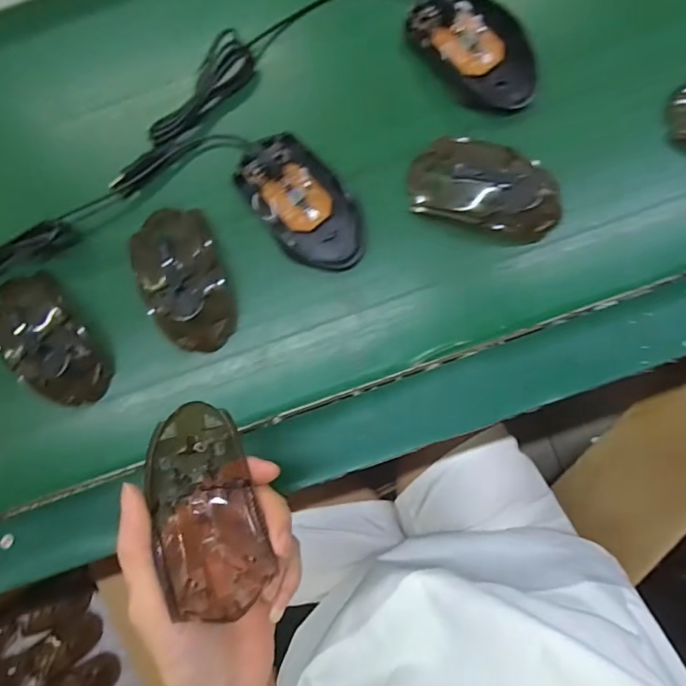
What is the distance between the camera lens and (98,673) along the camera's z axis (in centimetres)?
71.6

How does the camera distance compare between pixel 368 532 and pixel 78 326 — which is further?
pixel 368 532

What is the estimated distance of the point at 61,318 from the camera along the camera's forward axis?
342 mm

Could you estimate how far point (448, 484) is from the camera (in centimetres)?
54.3

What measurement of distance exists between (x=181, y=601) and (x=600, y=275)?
1.130 feet

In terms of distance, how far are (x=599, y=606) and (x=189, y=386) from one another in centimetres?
41.8

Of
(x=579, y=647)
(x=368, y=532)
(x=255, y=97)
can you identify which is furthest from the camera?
(x=368, y=532)

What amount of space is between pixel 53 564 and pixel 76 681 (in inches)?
21.00

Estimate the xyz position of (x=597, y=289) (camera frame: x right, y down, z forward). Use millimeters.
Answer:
(189, -40, 354)

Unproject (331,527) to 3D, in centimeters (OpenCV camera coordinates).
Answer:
(-1.3, 21.0, 54.5)

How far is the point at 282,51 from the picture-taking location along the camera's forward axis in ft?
1.28

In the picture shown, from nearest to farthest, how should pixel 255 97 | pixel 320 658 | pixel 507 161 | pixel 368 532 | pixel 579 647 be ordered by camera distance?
pixel 579 647
pixel 507 161
pixel 255 97
pixel 320 658
pixel 368 532

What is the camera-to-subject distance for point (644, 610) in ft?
1.50

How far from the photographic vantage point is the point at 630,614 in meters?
0.45

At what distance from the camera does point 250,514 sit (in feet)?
0.92

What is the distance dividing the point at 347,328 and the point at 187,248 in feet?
0.42

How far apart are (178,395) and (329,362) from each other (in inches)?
4.41

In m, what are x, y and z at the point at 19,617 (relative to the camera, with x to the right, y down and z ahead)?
(-0.488, 0.414, 0.721)

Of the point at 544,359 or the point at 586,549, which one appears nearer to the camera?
the point at 544,359

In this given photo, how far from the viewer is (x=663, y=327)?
33.4 centimetres

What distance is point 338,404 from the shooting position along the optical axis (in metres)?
0.35

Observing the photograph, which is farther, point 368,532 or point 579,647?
point 368,532
